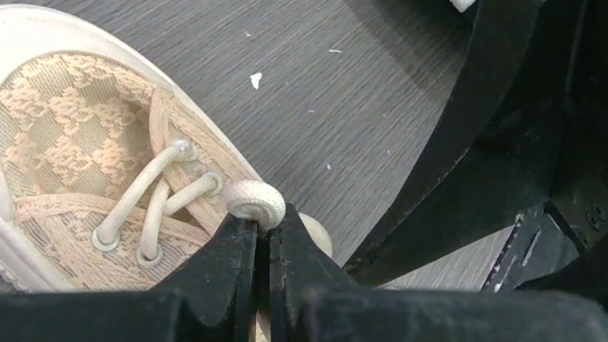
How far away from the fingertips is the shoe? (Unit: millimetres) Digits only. 75
